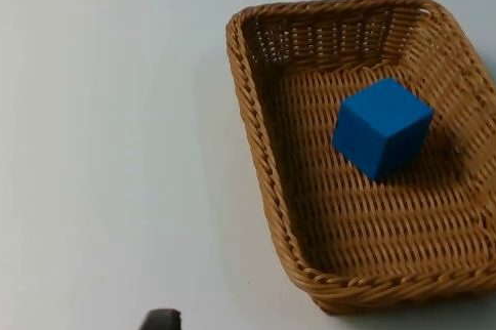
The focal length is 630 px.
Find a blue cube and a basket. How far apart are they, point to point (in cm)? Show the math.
Blue cube: pixel (383, 122), depth ≈ 47.0 cm
Basket: pixel (443, 230), depth ≈ 47.3 cm
Difference in the image plane ≈ 9.2 cm
Depth difference = 47.3 - 47.0 = 0.3 cm
Straight-line distance = sqrt(difference in the image plane^2 + depth difference^2) = sqrt(9.2^2 + 0.3^2) = 9.2 cm
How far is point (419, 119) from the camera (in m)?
0.47
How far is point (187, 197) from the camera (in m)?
0.51
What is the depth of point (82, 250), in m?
0.47
